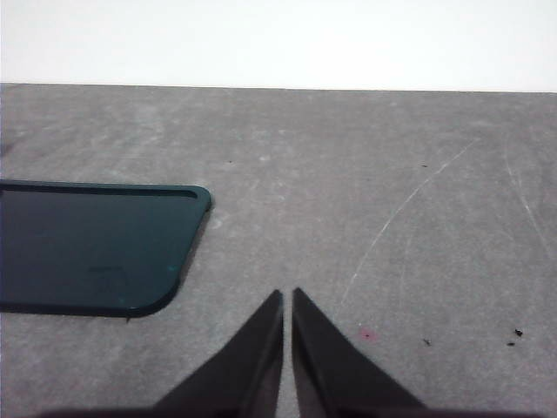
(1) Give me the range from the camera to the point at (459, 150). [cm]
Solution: 49.0 centimetres
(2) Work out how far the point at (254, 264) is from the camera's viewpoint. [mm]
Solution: 311 millimetres
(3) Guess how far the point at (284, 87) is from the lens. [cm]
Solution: 69.1 centimetres
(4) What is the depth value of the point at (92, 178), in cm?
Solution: 42.3 centimetres
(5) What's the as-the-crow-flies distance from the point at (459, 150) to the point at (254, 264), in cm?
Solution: 32.1 centimetres
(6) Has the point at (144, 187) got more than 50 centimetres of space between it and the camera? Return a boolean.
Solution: false
